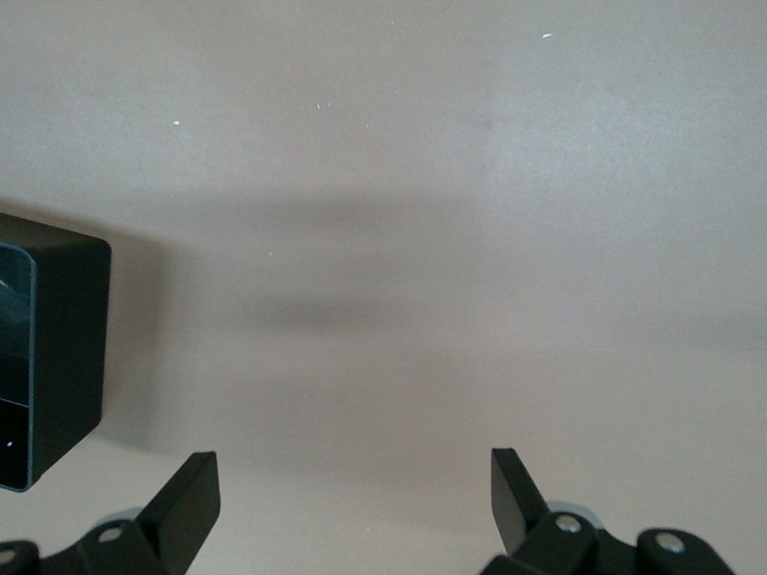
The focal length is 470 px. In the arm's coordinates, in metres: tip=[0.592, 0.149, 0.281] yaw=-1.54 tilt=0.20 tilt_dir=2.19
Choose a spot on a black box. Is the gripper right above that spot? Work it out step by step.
Black box: at (54, 270)
Going straight down, the gripper lands at: (421, 286)
Gap right in the picture ~ -0.300 m
Gap up in the picture ~ 0.028 m
Picture right, in the arm's axes = (cos(yaw), sin(yaw)) = (cos(-1.54), sin(-1.54)) = (0.031, -1.000)
Picture up, in the arm's axes = (-sin(yaw), cos(yaw)) = (1.000, 0.031)
Move = gap right * picture right + gap up * picture up = -0.300 * (0.031, -1.000) + 0.028 * (1.000, 0.031) = (0.019, 0.301) m
New position = tip + move = (0.592, 0.149) + (0.019, 0.301) = (0.611, 0.450) m
Distance to move = sqrt(0.019**2 + 0.301**2) = 0.302 m
Lined up (within 0.02 m)? 0.302 >= 0.02, so no
